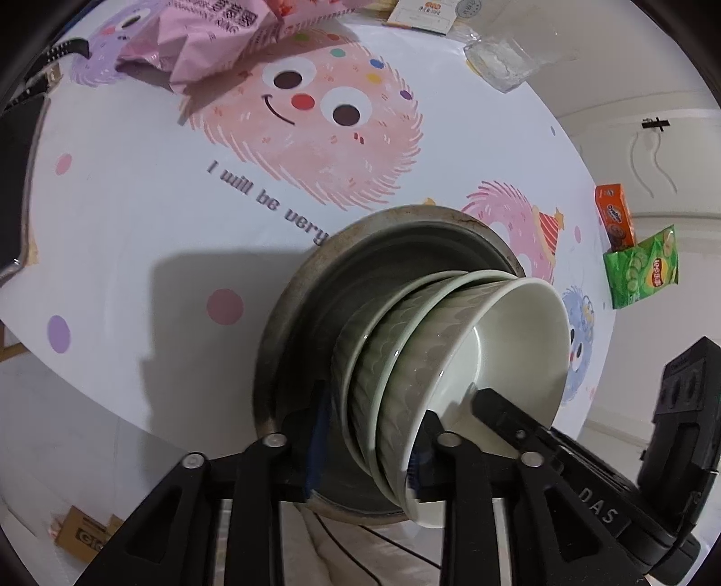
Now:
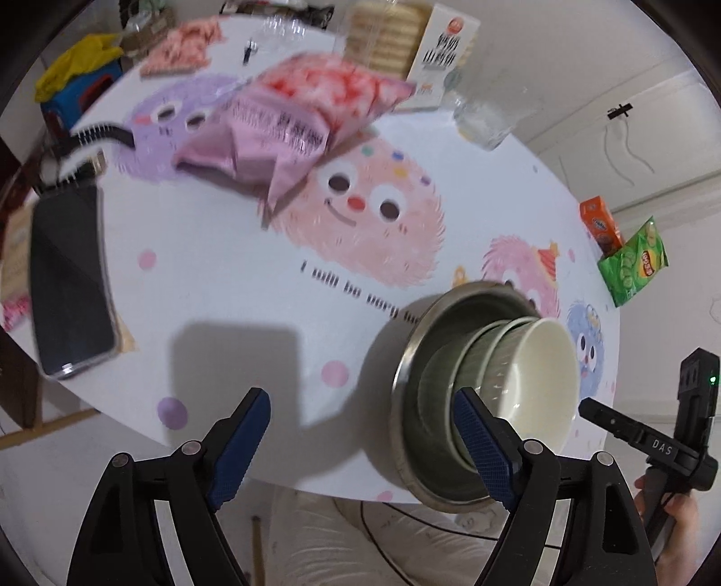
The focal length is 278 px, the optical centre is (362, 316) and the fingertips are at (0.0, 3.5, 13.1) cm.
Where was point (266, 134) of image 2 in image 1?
[198, 17]
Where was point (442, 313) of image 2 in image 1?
[370, 240]
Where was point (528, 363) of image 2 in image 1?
[499, 333]
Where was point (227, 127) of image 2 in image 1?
[158, 16]
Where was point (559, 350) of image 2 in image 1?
[551, 322]
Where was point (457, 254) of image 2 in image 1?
[430, 184]
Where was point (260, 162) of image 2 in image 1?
[175, 44]
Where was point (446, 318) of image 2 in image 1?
[383, 251]
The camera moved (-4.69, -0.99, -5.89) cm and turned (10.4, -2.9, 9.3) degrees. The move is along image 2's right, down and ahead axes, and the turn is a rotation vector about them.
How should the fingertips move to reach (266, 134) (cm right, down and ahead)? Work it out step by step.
In image 1: (198, 17)
Lens distortion: too large to triangulate
Depth ≈ 14.6 cm
Right of the camera ≈ -6.2 cm
Down from the camera ≈ -12.0 cm
From the fingertips = (right, down, depth) - fingertips = (-6.2, -12.0, 14.6) - (0.0, 3.5, 13.1) = (-6.2, -15.5, 1.5) cm
Is that point where the fingertips would close? no
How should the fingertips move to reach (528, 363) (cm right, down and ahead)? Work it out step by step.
In image 1: (499, 333)
Lens distortion: too large to triangulate
Depth ≈ 18.6 cm
Right of the camera ≈ 12.9 cm
Down from the camera ≈ 3.6 cm
From the fingertips = (right, down, depth) - fingertips = (12.9, 3.6, 18.6) - (0.0, 3.5, 13.1) = (12.9, 0.1, 5.5) cm
Is that point where the fingertips would close? no
